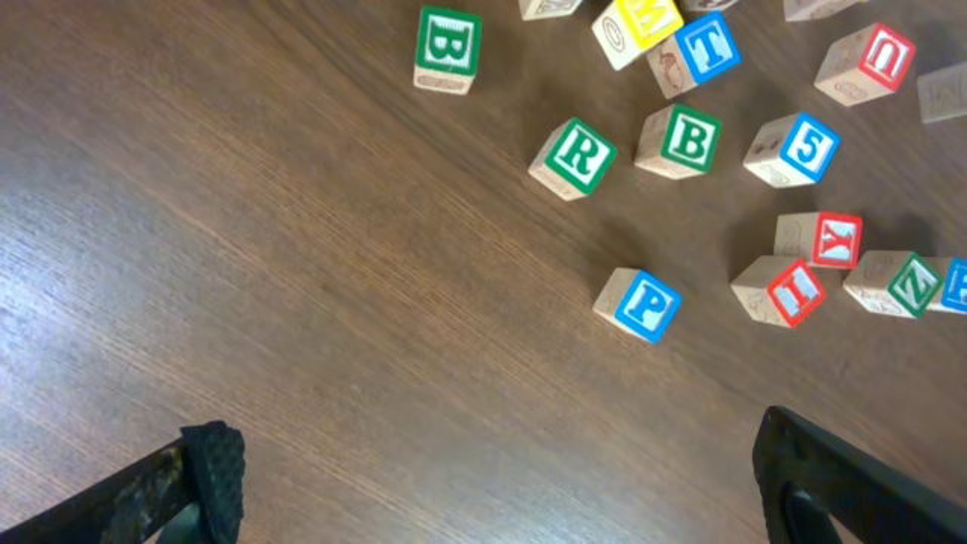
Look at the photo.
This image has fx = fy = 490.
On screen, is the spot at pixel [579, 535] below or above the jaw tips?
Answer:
In the picture, the spot at pixel [579, 535] is below the jaw tips.
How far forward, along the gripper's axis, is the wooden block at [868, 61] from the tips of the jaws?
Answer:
Looks like 23.2 centimeters.
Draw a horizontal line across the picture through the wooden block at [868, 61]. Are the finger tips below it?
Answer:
Yes.
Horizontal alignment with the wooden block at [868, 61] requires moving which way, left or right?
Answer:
Looks like right.
